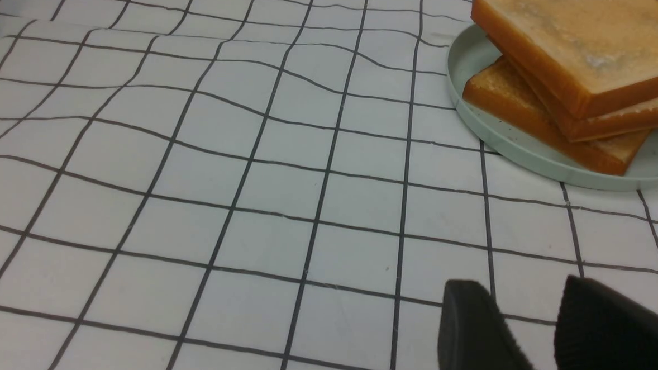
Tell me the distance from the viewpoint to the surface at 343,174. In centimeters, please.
Roughly 30.7 centimeters from the viewpoint.
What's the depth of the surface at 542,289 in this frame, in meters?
I'd estimate 0.262 meters.
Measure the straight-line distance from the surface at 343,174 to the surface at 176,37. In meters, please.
Somewhere around 0.179 meters.
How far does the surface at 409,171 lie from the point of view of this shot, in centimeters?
The depth is 31.3 centimeters.
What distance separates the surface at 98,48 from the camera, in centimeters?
36.9 centimeters.
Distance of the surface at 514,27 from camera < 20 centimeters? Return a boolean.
False
